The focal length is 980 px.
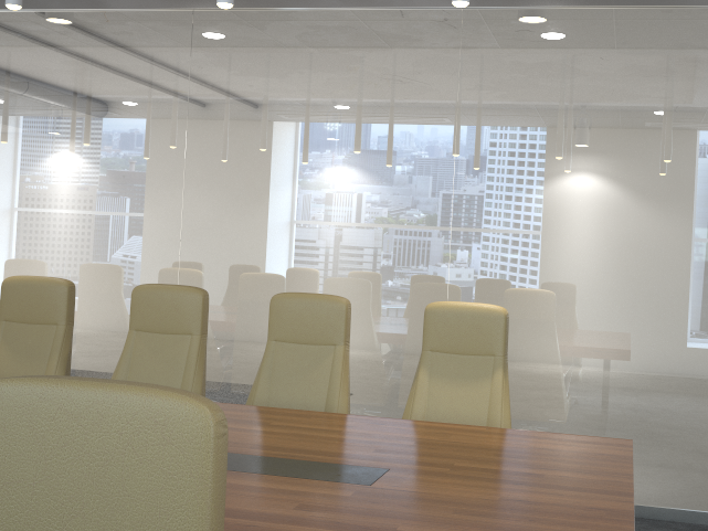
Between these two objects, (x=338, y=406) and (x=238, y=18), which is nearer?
(x=338, y=406)

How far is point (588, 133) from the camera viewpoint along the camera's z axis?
643 centimetres

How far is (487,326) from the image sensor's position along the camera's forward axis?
16.1 ft

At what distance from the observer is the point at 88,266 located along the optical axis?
293 inches

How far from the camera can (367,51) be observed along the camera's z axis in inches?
269

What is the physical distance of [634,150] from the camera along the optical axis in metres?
6.35

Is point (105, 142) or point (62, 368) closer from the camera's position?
point (62, 368)

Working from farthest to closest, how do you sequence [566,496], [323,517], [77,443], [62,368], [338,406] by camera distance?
[62,368]
[338,406]
[566,496]
[323,517]
[77,443]

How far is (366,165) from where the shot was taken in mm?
6846

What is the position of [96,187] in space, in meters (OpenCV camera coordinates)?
(-1.92, -0.59, 7.42)

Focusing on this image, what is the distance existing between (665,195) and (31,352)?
13.1 ft

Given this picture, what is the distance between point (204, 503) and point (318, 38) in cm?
580

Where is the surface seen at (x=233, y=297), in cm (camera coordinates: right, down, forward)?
(-86, 23, 712)

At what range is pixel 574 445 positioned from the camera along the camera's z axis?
3.94m

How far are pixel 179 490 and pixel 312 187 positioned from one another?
5535mm

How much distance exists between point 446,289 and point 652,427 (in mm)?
1626

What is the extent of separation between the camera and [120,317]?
24.1 ft

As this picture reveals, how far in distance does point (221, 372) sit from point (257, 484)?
13.5 ft

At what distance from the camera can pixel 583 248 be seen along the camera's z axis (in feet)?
21.1

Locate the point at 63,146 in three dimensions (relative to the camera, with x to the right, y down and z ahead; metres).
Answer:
(-2.18, -0.90, 7.49)

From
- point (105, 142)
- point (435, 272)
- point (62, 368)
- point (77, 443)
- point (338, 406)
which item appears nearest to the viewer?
point (77, 443)

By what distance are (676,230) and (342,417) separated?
3.01 meters

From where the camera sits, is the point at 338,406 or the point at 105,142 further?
the point at 105,142
